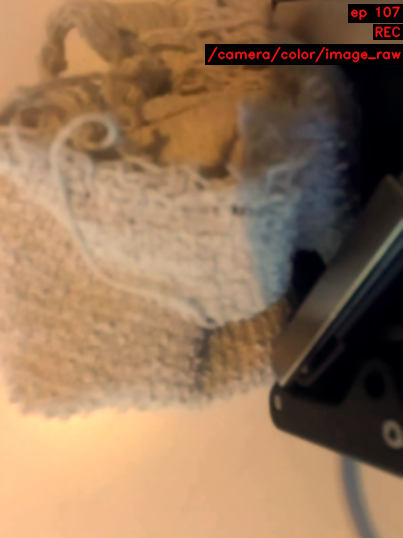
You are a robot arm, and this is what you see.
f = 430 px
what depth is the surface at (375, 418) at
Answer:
Roughly 77mm.
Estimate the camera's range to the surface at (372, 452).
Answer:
Roughly 77mm.
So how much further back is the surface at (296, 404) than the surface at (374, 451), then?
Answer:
Roughly 24mm.
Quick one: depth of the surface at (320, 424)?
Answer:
Roughly 91mm.
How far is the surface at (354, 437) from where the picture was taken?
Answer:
Roughly 82mm.
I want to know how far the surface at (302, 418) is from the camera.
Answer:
Roughly 97mm.
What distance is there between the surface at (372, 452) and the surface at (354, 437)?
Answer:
Roughly 5mm.
